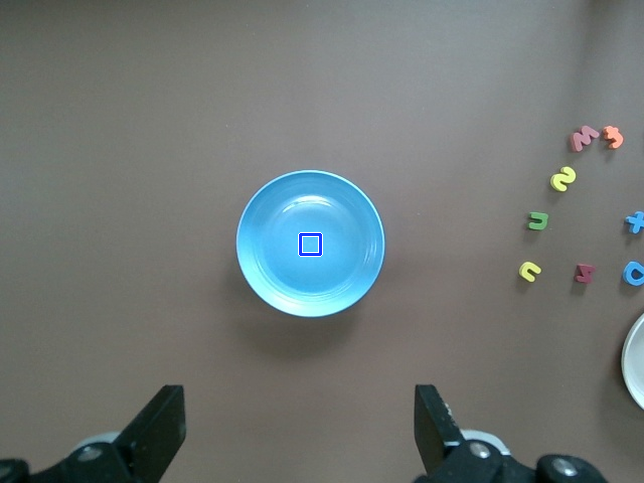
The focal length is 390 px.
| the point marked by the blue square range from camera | 21.2 in |
